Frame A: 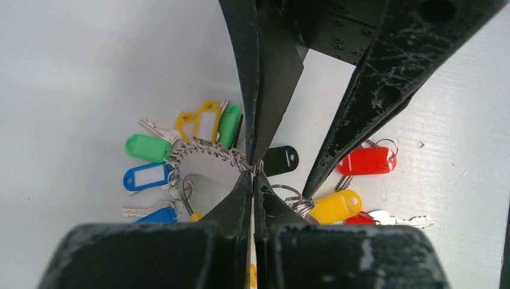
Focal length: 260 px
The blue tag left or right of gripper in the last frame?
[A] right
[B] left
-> [B]
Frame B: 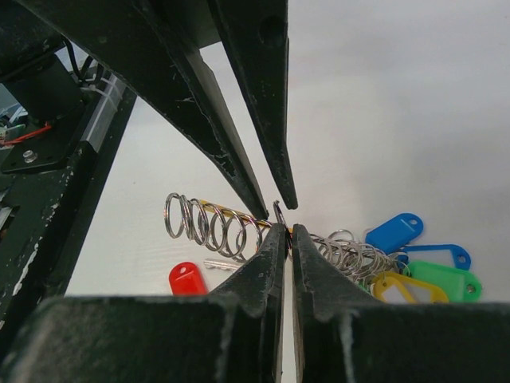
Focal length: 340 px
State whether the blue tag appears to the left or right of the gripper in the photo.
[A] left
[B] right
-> [B]
